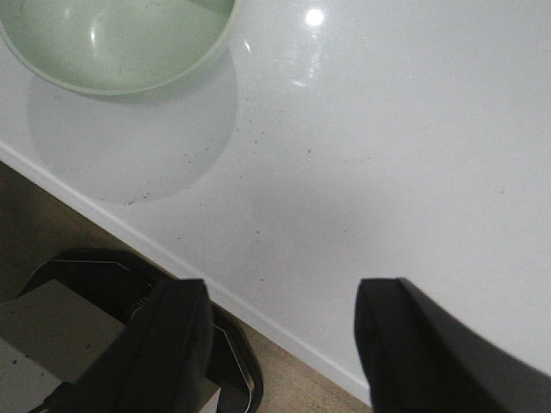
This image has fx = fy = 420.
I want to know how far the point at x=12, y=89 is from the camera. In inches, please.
11.2
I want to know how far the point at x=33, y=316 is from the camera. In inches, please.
28.5
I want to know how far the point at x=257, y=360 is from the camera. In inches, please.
39.5
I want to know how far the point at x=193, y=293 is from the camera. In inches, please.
4.0
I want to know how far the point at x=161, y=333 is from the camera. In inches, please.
3.4
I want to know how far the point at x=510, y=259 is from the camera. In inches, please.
10.5
